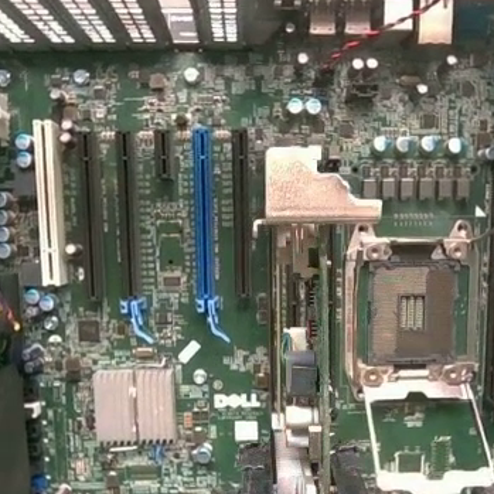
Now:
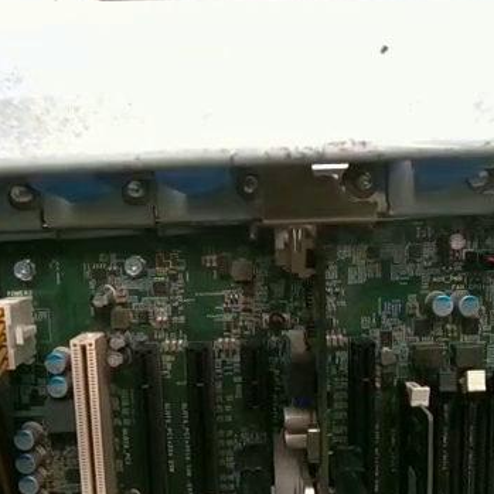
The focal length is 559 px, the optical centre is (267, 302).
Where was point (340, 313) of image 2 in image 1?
[226, 115]
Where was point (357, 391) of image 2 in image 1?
[236, 167]
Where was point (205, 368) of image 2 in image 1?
[129, 147]
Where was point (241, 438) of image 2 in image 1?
[156, 206]
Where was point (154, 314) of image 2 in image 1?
[95, 113]
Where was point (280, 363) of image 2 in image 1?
[184, 150]
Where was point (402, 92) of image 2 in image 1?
out of view
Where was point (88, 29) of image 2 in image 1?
out of view
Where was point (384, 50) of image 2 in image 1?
out of view
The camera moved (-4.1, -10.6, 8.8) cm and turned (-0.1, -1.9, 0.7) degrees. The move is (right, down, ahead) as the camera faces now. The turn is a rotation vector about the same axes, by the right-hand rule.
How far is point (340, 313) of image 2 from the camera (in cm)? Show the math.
Same point in image 1: (226, 115)
Lens distortion: small
With the camera's turn undone = (226, 115) rotated by (0.1, 1.9, -0.7) degrees = (242, 115)
Disparity in y = 115 - 313 = -198 px
Pixels from centre = 115 - 302 = -187 px
Depth = (focal length * move down - pixels from centre * move ahead) / disparity = (559 * (-10.6) - (-187) * 8.8) / (-198) = (-5925.4 - (-1645.6)) / (-198) = -4279.8 / (-198) = 21.6 cm
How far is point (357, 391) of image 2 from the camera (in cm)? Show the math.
Same point in image 1: (236, 167)
Lens distortion: small
With the camera's turn undone = (236, 167) rotated by (0.1, 1.9, -0.7) degrees = (253, 166)
Disparity in y = 166 - 391 = -225 px
Pixels from centre = 166 - 302 = -136 px
Depth = (focal length * move down - pixels from centre * move ahead) / disparity = (559 * (-10.6) - (-136) * 8.8) / (-225) = (-5925.4 - (-1196.8)) / (-225) = -4728.6 / (-225) = 21.0 cm
